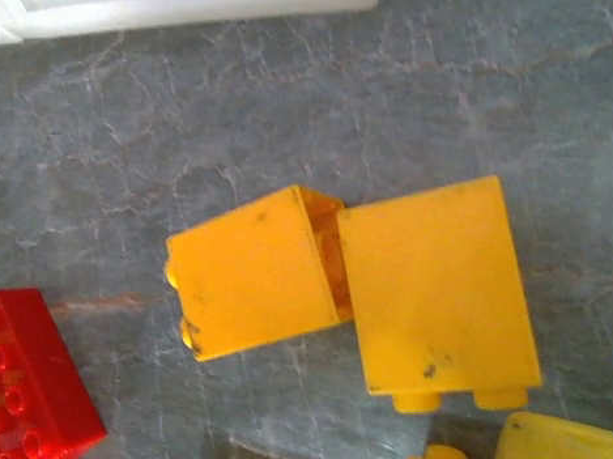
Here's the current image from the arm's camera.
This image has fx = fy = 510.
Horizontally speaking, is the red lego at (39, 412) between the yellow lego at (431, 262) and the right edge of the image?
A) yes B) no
B

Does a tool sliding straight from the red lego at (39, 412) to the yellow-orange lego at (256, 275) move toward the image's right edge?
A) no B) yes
B

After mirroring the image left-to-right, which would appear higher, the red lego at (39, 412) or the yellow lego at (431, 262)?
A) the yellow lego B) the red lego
A

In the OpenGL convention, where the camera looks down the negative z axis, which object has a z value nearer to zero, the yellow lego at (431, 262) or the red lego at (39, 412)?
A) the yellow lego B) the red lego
A

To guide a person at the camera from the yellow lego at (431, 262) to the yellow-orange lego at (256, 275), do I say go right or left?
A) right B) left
B

